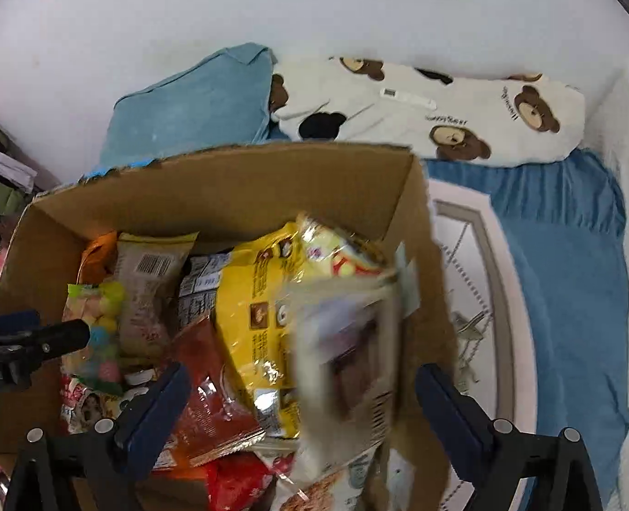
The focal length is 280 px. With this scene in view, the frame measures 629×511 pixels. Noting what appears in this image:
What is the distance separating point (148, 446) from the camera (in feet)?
0.20

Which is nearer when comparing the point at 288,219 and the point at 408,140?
the point at 288,219

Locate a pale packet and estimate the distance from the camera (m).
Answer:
[341, 363], 0.118 m

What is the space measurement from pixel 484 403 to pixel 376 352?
0.387 ft

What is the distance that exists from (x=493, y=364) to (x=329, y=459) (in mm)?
147

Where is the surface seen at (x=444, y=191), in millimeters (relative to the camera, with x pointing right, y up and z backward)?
(132, 67, -263)

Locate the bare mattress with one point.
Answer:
(464, 271)

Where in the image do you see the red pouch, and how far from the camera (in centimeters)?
[207,387], 14.6 centimeters

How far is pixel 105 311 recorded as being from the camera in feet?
0.54

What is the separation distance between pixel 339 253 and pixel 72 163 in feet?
5.77

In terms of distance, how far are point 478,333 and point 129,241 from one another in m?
0.29

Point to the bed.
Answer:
(557, 258)

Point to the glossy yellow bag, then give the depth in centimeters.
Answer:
[254,304], 16.7 centimeters

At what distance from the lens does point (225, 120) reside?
2.327 feet

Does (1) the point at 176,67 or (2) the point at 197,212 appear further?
(1) the point at 176,67

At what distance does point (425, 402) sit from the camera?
9.3cm

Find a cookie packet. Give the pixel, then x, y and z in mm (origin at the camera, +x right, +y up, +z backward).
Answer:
(322,502), at (6, -135, -113)

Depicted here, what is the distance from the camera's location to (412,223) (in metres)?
0.15

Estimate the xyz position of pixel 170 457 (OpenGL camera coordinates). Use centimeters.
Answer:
(-9.6, -13.2, -13.6)

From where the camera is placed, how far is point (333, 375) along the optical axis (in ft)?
0.38

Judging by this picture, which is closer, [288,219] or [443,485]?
[443,485]

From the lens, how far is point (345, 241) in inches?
6.47

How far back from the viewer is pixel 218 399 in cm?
14.2
